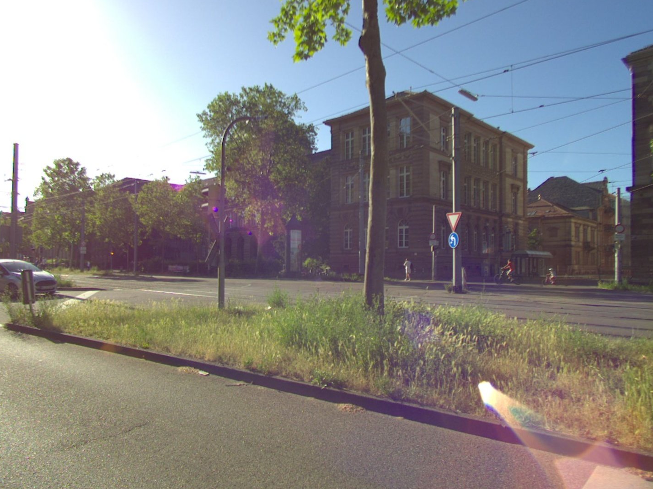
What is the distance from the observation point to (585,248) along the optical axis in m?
79.9

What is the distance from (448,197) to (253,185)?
19.8 m

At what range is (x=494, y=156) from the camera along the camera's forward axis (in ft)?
182

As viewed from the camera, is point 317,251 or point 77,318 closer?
point 77,318

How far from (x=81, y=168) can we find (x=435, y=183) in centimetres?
3697

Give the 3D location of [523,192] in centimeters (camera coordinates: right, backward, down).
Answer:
(2479, -6062, -631)

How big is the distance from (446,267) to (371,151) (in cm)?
3964

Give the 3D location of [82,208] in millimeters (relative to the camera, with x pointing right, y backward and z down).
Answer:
(-26231, -46845, -3793)

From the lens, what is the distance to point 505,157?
2213 inches

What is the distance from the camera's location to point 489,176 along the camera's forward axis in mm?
53872

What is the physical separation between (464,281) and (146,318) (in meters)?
13.6

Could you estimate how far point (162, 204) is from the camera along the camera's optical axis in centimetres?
5139

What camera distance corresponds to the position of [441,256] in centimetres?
4439

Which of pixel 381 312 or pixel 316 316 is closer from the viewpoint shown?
pixel 381 312

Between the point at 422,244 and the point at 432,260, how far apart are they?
77.6 inches

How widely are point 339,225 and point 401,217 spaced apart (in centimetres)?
751

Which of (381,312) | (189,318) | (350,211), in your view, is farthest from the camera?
(350,211)

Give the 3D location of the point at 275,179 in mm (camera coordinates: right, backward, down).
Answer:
(-4552, -40862, -5680)

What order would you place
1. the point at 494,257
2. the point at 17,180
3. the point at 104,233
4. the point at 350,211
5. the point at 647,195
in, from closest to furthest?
the point at 17,180, the point at 647,195, the point at 350,211, the point at 494,257, the point at 104,233

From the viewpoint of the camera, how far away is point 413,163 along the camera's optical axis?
42914 millimetres

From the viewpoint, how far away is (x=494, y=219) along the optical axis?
5421cm

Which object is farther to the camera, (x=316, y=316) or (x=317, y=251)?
(x=317, y=251)

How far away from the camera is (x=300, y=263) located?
3844cm
